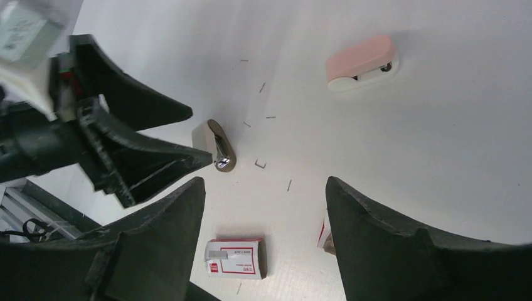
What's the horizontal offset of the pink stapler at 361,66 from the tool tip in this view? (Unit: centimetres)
right by 8.4
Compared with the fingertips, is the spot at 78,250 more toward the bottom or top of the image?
bottom
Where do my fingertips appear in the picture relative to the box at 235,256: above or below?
above
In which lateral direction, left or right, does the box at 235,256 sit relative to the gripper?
left
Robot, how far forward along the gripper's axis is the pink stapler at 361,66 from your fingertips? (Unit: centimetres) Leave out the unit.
12.4
